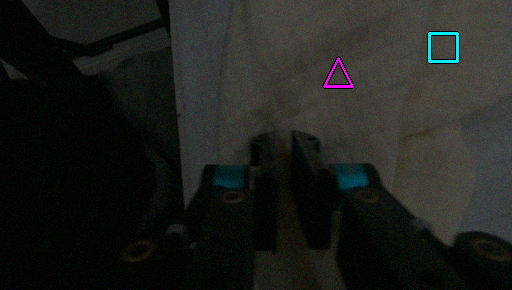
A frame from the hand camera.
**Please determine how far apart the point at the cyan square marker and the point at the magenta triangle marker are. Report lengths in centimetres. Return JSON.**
{"estimate_cm": 5.0}

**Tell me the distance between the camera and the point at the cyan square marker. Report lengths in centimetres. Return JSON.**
{"estimate_cm": 12.2}

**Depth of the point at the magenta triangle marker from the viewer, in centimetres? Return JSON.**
{"estimate_cm": 12.2}

